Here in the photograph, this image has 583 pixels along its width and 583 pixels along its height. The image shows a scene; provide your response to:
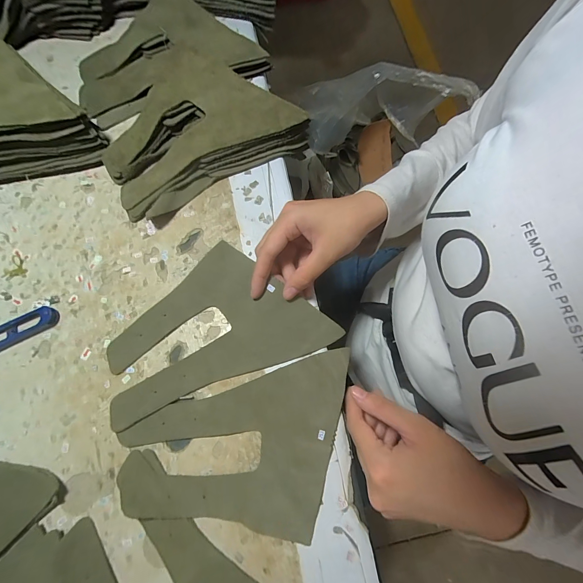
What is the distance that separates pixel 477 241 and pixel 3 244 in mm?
428

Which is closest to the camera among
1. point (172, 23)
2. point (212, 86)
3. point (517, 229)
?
point (517, 229)

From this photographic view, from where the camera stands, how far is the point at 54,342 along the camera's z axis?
0.949ft

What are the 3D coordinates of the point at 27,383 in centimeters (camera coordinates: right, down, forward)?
(-23.7, 8.3, 27.7)

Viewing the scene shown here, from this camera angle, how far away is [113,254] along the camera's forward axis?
0.315 meters

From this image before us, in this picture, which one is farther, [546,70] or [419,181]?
[419,181]

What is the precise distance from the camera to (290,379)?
0.274 metres

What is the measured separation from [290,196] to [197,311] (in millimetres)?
154

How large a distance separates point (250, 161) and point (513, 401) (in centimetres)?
31.5

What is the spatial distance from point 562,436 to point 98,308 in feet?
1.186

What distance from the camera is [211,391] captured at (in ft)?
0.896

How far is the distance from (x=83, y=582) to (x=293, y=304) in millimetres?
268

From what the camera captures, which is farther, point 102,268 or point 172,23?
point 172,23

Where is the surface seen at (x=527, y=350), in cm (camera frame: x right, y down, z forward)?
(13.0, 3.2, 16.5)

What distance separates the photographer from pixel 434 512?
198 millimetres

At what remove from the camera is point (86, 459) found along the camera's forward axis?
0.846 feet

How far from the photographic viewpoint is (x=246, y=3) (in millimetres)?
383

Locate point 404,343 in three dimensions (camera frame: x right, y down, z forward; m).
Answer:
(0.113, 0.052, 0.300)

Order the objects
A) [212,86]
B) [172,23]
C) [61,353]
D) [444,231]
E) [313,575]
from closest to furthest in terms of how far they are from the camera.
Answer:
[444,231] → [313,575] → [61,353] → [212,86] → [172,23]

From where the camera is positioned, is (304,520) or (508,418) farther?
(304,520)

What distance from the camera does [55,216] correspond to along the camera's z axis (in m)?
0.326

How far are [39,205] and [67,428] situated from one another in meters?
0.231

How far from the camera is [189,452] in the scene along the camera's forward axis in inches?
10.21
